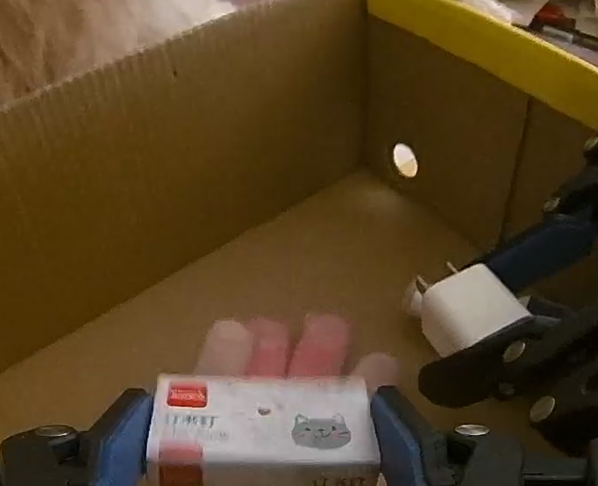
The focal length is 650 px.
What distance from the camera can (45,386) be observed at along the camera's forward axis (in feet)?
0.854

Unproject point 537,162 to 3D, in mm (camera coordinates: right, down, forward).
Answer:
(99, -33, 258)

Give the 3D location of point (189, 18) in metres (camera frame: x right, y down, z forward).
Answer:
(-0.066, -0.138, 0.384)

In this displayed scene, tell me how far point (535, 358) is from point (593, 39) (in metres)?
0.394

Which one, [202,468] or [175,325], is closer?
[202,468]

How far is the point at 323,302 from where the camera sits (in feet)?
0.959

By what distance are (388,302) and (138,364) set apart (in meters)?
0.113

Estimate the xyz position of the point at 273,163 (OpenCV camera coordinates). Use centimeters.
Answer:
(-1.2, -3.7, 30.8)

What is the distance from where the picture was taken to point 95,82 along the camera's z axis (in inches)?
8.81

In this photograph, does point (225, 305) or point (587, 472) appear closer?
point (587, 472)

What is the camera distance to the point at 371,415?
13.8 centimetres

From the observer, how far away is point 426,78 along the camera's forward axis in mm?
285

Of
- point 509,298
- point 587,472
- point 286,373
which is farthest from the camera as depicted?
point 286,373

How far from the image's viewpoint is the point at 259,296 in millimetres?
296

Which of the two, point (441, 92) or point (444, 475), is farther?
point (441, 92)

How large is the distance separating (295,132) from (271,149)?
1.5 centimetres

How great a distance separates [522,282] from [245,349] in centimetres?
10.5

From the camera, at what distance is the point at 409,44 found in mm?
283

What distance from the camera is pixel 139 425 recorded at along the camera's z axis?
123 mm

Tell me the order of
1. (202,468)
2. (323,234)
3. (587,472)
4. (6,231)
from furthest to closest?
(323,234) > (6,231) > (202,468) > (587,472)

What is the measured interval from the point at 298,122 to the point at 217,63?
0.196ft

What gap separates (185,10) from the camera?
14.81 inches

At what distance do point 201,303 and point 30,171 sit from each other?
10.2 cm
